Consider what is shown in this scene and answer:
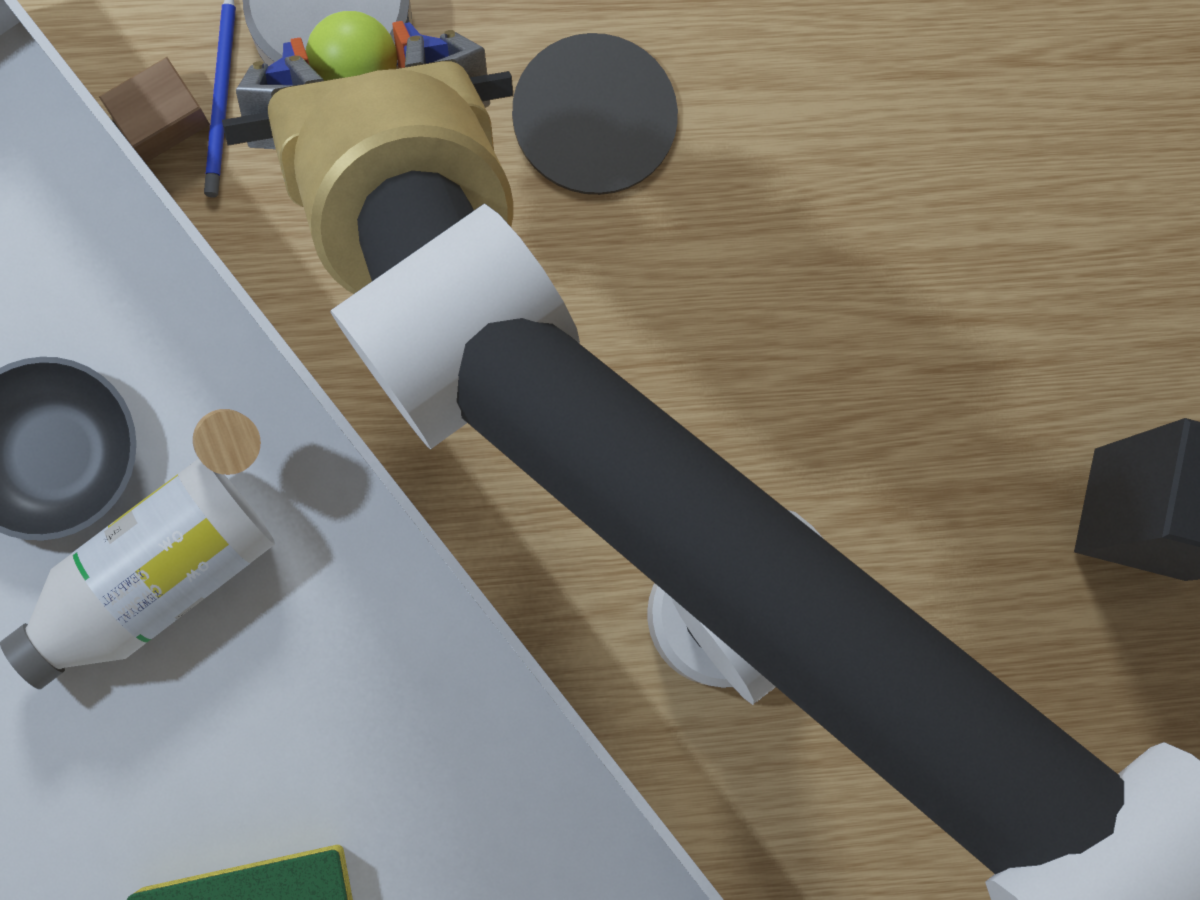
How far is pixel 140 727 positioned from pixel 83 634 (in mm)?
70

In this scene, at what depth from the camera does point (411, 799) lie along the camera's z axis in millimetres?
733

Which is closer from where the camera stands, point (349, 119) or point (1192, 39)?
point (349, 119)

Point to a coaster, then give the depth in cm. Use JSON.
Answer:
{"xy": [594, 113], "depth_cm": 78.6}

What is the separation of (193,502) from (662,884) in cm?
29.8

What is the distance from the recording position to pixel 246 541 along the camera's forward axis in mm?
700

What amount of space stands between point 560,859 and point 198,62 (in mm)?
456

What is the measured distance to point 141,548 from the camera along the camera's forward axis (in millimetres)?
687

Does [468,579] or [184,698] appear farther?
[184,698]

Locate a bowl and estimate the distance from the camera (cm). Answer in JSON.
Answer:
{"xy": [60, 447], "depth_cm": 74.1}

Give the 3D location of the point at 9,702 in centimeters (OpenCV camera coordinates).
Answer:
(-29.2, 12.5, 72.7)

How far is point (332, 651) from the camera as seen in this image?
740 mm

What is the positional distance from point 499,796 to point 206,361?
26.8 centimetres

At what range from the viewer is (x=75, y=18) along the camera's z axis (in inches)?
30.67

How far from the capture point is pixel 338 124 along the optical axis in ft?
1.725

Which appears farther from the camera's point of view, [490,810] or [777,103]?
[777,103]

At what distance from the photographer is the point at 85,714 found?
0.729 metres

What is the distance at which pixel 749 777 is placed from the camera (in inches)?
29.45

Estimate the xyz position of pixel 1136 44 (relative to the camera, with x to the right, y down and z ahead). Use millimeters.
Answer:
(298, -225, 815)
